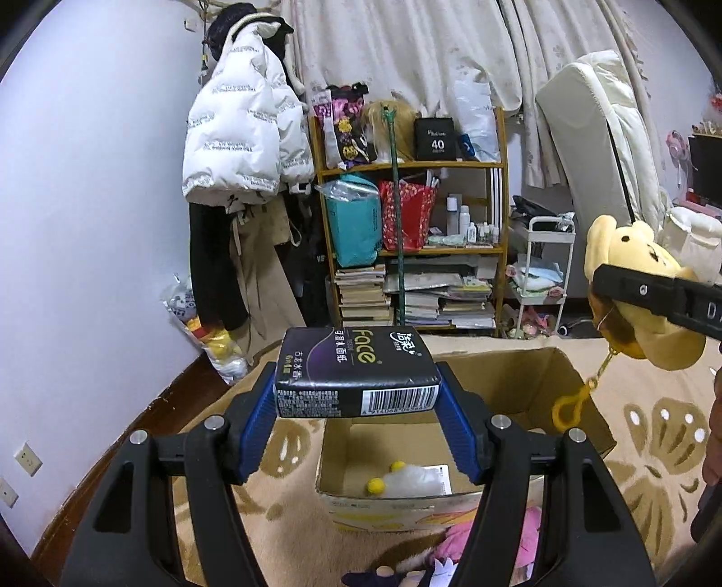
Estimate the distance from the camera to the point at x=470, y=328. Measure in centimetres.
Answer:
108.7cm
Distance of the black tissue pack from the lens, in centimetres?
Answer:
10.3cm
Tell me the distance from the viewpoint to the white cart. Measure in centimetres.
Answer:
87.2cm
Point to the wooden shelf.
Answer:
x=452, y=252
Order the open cardboard box at x=564, y=384 and the point at x=377, y=144 by distance to the camera: which is closest?
Answer:
The open cardboard box at x=564, y=384
